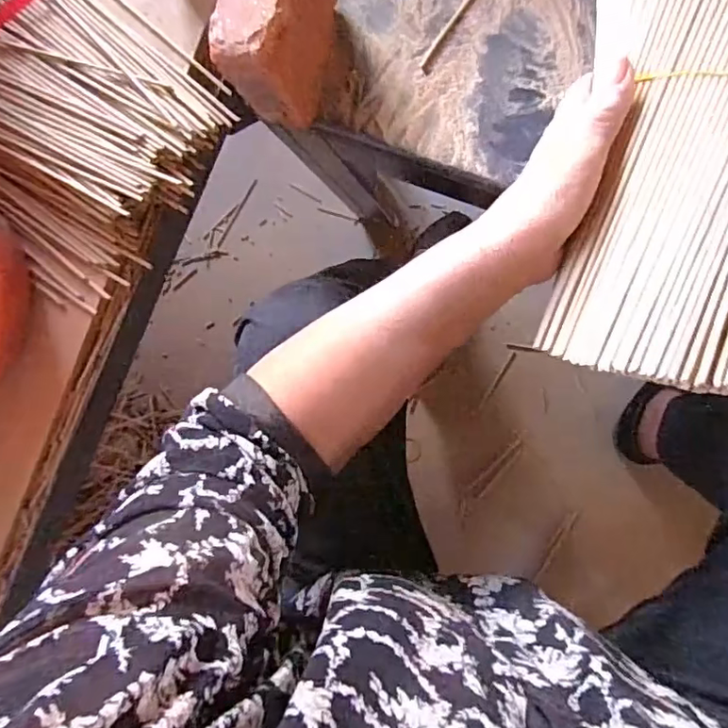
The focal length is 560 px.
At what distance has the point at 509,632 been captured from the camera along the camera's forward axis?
0.38m

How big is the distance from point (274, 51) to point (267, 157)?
0.55 meters

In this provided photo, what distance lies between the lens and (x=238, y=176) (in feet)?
2.96

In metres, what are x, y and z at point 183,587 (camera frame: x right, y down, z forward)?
(-0.074, 0.089, 0.244)

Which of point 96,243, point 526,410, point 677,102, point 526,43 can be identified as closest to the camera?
point 677,102

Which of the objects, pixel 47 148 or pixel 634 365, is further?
pixel 47 148

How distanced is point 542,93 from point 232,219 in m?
0.63

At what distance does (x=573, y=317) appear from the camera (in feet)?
1.06

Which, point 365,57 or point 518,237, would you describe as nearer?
point 518,237

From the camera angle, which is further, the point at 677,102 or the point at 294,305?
the point at 294,305

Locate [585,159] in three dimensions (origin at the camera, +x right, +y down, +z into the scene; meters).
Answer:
(0.122, -0.115, 0.295)

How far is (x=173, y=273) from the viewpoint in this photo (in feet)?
3.09

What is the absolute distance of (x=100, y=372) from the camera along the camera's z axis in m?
0.50

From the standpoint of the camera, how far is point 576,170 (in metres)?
0.30

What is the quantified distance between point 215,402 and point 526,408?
0.62 m

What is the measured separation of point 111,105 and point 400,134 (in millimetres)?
242

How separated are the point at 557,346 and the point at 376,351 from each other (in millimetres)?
109

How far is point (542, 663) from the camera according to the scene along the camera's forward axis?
34.5 cm

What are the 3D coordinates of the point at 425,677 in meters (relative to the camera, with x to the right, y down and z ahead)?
(0.028, 0.140, 0.276)

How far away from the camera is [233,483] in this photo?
31.6cm

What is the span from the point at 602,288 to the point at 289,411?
198 mm

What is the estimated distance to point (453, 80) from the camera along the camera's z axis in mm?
431

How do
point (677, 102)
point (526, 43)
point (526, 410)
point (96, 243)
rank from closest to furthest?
1. point (677, 102)
2. point (526, 43)
3. point (96, 243)
4. point (526, 410)
